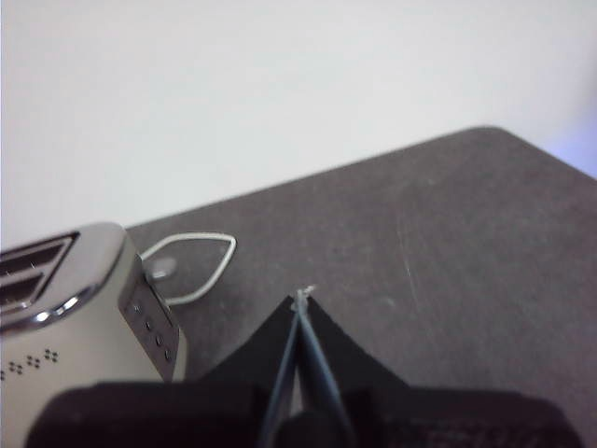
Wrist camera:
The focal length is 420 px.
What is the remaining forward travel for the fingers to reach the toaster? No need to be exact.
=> approx. 155 millimetres
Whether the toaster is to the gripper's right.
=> no
